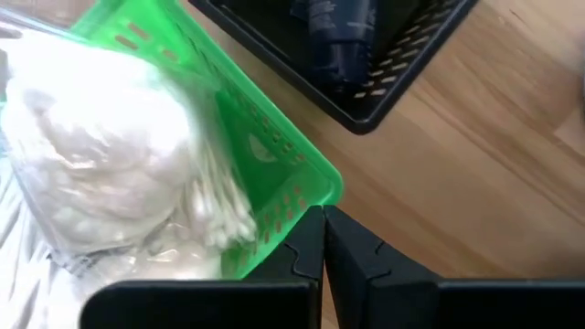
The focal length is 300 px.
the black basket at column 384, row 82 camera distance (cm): 12.4
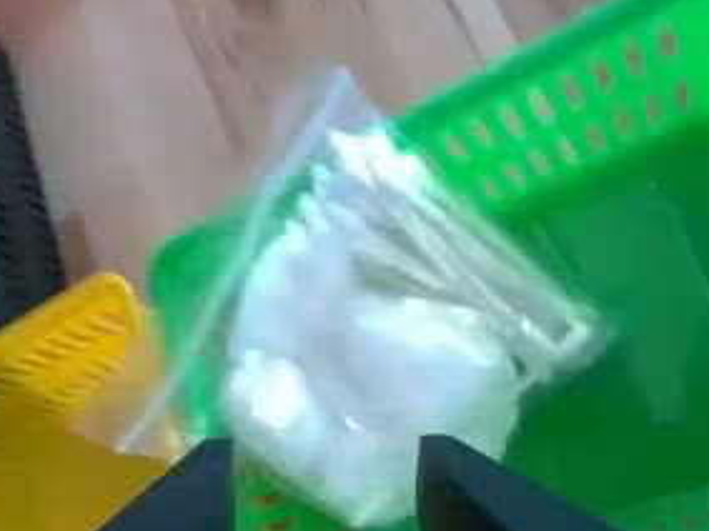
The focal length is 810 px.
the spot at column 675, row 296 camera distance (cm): 21.1
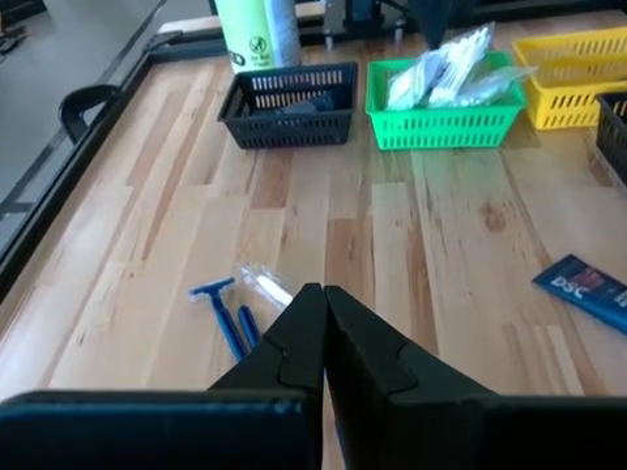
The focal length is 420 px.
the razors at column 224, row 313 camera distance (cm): 35.0
